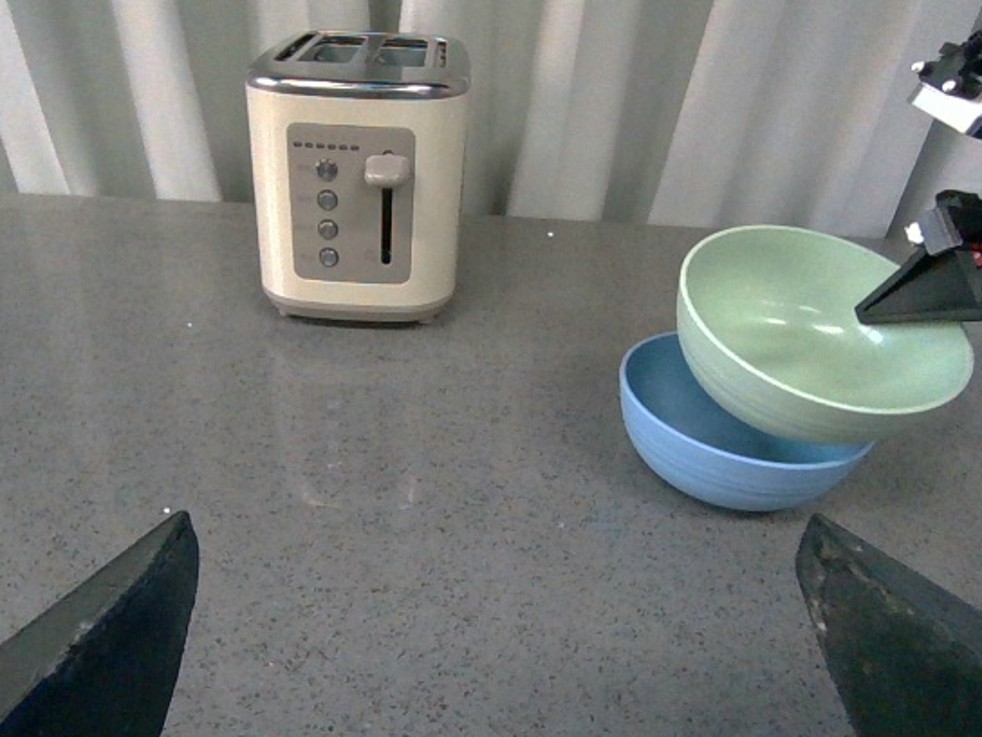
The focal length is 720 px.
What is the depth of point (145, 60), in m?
0.703
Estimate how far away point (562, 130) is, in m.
0.726
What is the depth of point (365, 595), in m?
0.336
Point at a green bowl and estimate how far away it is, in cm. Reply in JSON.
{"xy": [775, 342], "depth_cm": 42.9}
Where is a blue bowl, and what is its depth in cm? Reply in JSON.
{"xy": [699, 448], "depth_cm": 34.8}
